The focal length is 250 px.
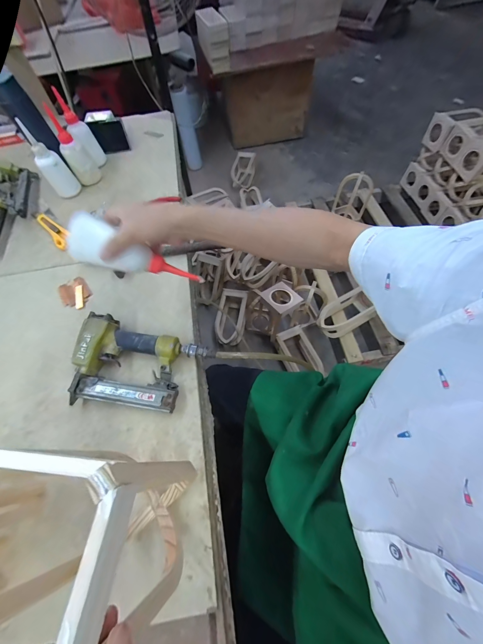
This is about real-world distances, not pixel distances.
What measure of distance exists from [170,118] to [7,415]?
3.074 ft

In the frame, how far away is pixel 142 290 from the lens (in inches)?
20.04

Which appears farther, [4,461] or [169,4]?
[169,4]

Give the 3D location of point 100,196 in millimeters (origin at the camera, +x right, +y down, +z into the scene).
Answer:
(-370, -329, 652)

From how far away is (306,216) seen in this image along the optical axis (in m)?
0.302

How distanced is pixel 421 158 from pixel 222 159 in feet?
4.386

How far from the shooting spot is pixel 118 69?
74.20 inches

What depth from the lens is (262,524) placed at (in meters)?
0.528

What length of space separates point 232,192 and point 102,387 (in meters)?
1.838

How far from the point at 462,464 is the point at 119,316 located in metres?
0.525

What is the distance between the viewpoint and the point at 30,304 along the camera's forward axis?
1.687ft

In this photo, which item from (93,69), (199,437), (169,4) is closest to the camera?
(199,437)

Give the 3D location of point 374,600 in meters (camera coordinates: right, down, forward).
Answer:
(0.137, 0.287, 0.256)

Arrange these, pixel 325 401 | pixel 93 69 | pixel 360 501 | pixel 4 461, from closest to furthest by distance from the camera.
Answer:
pixel 4 461 < pixel 360 501 < pixel 325 401 < pixel 93 69

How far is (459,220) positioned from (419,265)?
1376 mm

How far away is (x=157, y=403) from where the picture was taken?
1.289 ft

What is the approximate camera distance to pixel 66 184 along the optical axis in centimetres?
63.6

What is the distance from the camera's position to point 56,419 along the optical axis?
16.20 inches

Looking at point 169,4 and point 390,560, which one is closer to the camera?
point 390,560

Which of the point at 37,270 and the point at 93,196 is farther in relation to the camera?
the point at 93,196

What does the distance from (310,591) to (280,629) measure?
11.5 centimetres

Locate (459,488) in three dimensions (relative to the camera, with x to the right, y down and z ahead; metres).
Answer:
(0.161, 0.123, 0.183)

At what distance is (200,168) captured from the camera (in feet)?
5.972
